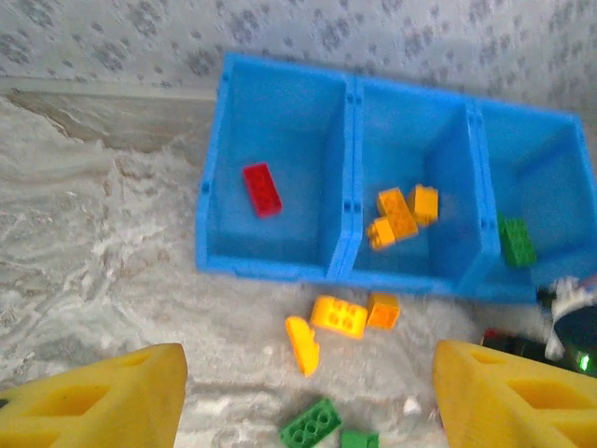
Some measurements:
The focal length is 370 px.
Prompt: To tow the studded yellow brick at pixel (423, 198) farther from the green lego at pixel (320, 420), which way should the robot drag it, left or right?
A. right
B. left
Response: A

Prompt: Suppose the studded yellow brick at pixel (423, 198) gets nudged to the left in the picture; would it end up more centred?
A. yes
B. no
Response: A

